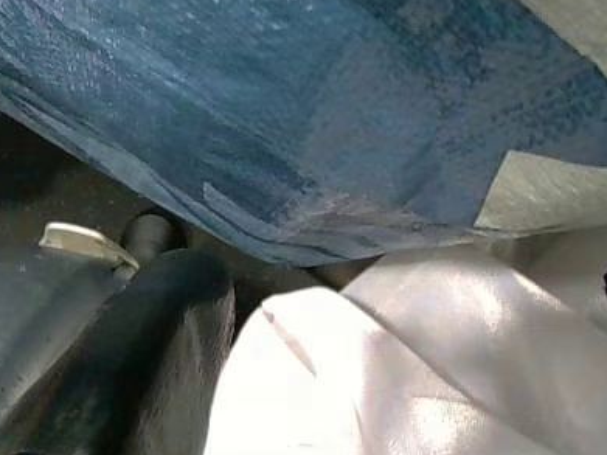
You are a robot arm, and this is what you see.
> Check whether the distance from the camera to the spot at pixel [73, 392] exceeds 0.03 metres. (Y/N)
Y
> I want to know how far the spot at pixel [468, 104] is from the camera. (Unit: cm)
I'd say 13.1 centimetres.
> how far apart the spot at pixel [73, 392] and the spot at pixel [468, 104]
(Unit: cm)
It's about 9.9 centimetres.
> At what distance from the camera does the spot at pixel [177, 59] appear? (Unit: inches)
It's about 6.6 inches away.
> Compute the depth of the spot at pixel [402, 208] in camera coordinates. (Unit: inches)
That's 7.7 inches.
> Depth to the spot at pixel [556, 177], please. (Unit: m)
It's roughly 0.134 metres from the lens.
